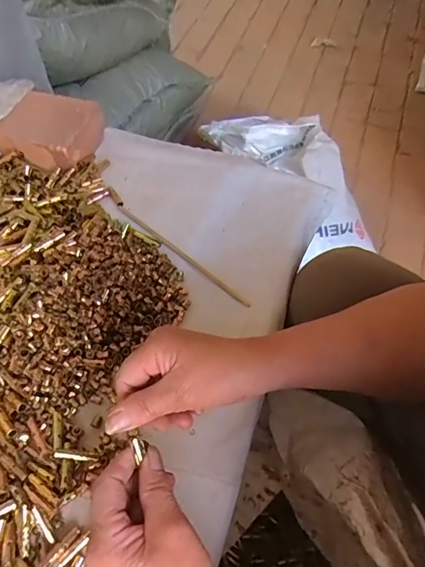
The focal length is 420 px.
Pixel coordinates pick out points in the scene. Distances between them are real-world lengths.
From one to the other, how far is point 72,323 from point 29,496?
6.31 inches

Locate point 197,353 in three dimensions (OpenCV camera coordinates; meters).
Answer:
(-0.011, 0.052, 0.313)

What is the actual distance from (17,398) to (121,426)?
0.542 ft

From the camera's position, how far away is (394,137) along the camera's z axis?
59.11 inches

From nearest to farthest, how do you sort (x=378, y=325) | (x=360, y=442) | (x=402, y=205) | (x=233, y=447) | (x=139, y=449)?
(x=139, y=449), (x=378, y=325), (x=233, y=447), (x=360, y=442), (x=402, y=205)

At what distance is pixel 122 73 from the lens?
0.993 meters

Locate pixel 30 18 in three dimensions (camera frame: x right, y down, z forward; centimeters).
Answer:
(-32.8, -47.7, 75.5)

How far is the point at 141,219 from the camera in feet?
1.768

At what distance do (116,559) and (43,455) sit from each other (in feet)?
0.548

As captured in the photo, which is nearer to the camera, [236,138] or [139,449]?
[139,449]

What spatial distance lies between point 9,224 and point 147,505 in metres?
0.371

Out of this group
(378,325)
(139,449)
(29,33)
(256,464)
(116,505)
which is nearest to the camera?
(116,505)

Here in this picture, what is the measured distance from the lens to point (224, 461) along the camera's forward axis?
1.274 feet

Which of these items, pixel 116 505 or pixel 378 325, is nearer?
pixel 116 505

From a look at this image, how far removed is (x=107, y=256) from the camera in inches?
18.76

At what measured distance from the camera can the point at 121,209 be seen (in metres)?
0.548

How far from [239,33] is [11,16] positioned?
3.584 ft

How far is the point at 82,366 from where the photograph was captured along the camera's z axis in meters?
0.434

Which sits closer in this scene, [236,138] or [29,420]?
[29,420]

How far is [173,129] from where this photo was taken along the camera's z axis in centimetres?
126.1

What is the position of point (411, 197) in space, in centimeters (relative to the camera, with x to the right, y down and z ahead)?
(58.5, -25.2, 123.2)

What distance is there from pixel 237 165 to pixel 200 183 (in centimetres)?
7.0

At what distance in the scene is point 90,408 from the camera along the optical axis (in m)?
0.421
